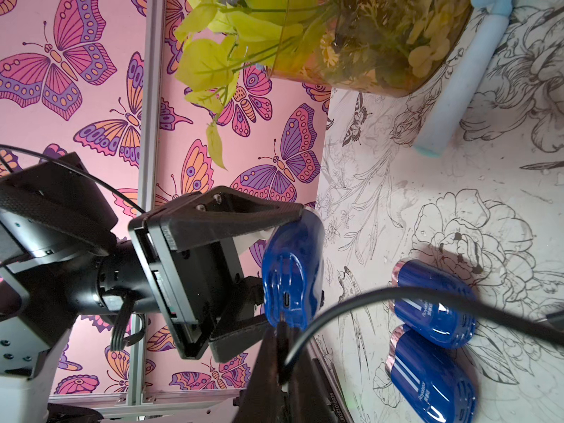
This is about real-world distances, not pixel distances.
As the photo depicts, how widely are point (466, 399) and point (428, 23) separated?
0.293m

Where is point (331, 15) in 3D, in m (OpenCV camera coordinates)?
(0.044, -0.163, 0.209)

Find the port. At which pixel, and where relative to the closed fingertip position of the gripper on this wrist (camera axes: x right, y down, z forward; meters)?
[286, 301], offset (0.002, -0.007, 0.024)

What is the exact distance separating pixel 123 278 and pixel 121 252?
0.79 inches

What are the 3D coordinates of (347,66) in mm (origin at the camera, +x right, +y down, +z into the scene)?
(66, -137, 238)

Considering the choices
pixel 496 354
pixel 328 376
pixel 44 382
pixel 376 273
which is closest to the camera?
pixel 496 354

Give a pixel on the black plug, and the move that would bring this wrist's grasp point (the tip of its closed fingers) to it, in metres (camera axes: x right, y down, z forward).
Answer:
[282, 329], offset (0.000, -0.007, -0.004)

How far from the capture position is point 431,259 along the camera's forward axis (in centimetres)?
23.2

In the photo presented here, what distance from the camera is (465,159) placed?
206 millimetres

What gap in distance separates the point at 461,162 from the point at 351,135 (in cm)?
22.0

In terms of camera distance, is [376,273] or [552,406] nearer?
[552,406]

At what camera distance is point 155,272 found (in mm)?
149

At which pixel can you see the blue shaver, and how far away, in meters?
(292, 271), 0.118 meters

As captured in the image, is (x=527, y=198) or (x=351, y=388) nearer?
(x=527, y=198)

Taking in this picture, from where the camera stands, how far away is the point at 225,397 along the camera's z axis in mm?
682

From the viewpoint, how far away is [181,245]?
0.451 feet

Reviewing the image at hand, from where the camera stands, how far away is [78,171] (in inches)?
6.62

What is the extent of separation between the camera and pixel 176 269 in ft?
0.468

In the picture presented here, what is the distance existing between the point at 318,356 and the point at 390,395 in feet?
0.710

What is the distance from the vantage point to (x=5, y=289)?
7.02 inches
